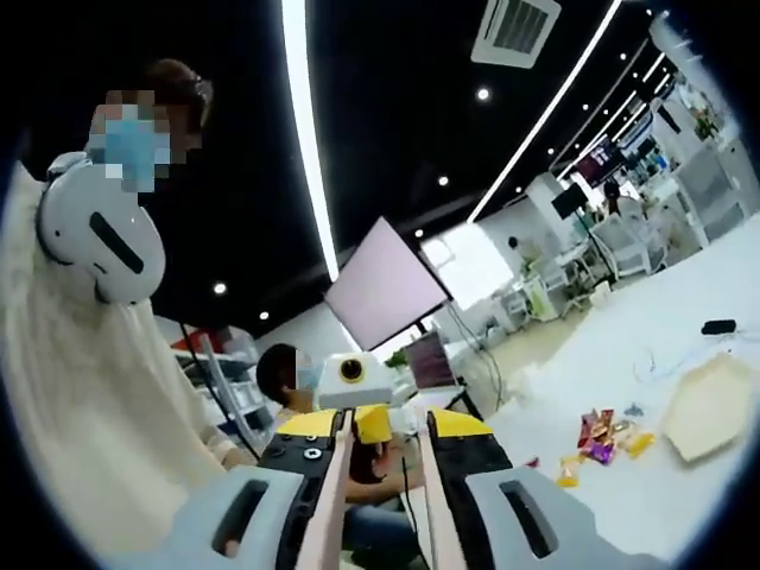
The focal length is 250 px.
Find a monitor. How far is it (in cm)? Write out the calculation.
Location: (384, 290)
Edges: (352, 253), (408, 325)
Size in pixels = sqrt((408 - 352)**2 + (325 - 253)**2) = 91 px
Physical size ~ 35.1 cm
Distance = focal length * physical size / size in pixels = 250 * 35.1 / 91 = 96.4 cm
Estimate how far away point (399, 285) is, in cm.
87.3
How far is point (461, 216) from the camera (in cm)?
538.5
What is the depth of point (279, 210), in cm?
256.8
